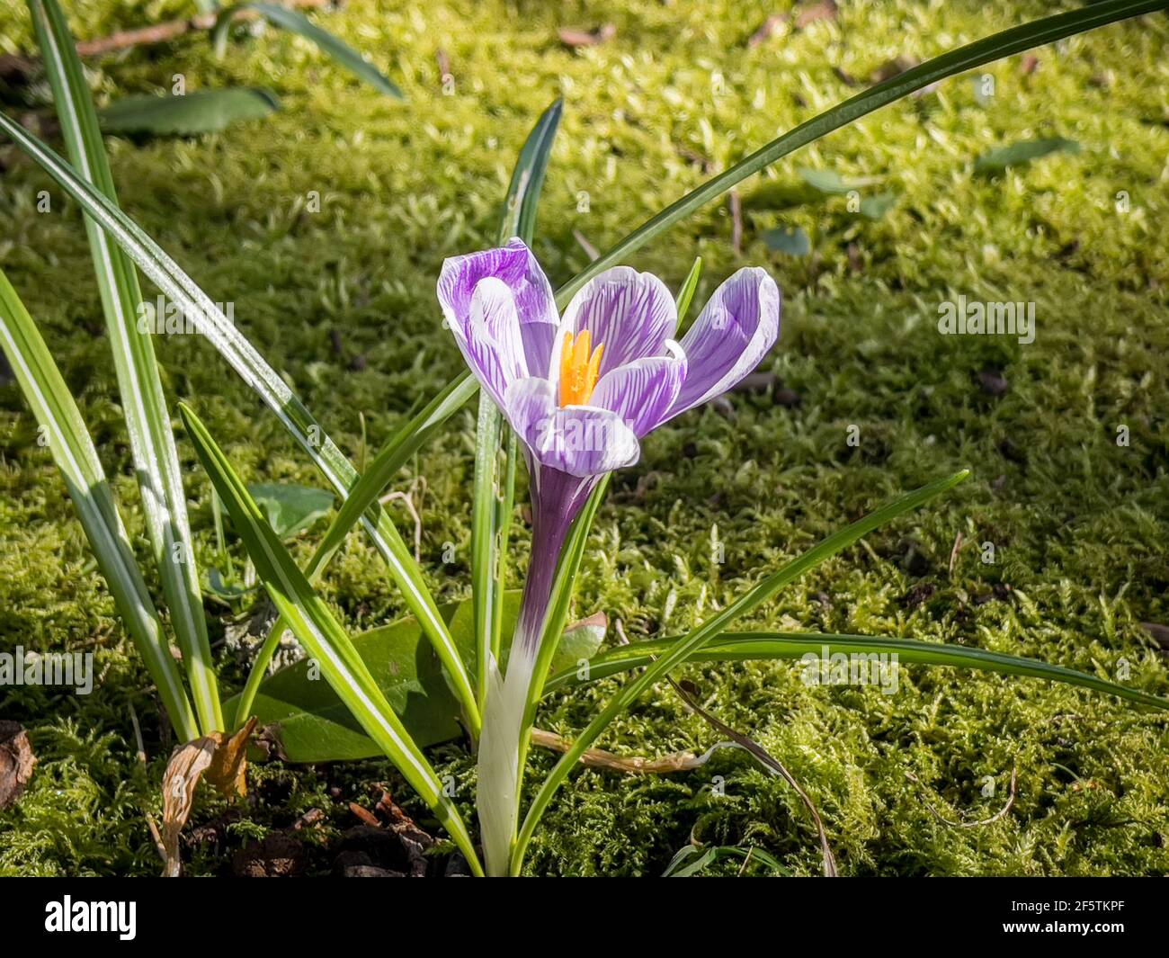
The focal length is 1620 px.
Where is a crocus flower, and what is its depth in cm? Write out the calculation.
Location: (579, 421)
Endpoints: (490, 871), (626, 267)
Size in pixels = √((626 - 490)² + (871 - 267)²) = 619 px
Real size ≈ 10.4 cm
Depth = focal length × real size / size in pixels = 1620 × 10.4 / 619 = 27.2 cm
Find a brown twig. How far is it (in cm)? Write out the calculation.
Location: (620, 762)
Endpoints: (532, 743), (702, 764)
Size in pixels = √((702 - 532)² + (764 - 743)²) = 171 px
Real size ≈ 3.6 cm
Depth = focal length × real size / size in pixels = 1620 × 3.6 / 171 = 34.1 cm
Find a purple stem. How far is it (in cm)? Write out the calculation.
Location: (548, 548)
Endpoints: (524, 655), (561, 472)
Size in pixels = √((561 - 524)² + (655 - 472)²) = 187 px
Real size ≈ 3.2 cm
Depth = focal length × real size / size in pixels = 1620 × 3.2 / 187 = 27.7 cm
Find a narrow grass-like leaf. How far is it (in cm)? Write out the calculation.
Location: (495, 427)
Endpoints: (480, 703), (556, 104)
Size in pixels = √((556 - 480)² + (703 - 104)²) = 604 px
Real size ≈ 11.9 cm
Depth = focal length × real size / size in pixels = 1620 × 11.9 / 604 = 31.9 cm
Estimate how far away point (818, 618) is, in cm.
38.4
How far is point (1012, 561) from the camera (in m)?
0.399
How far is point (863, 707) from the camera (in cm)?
35.9
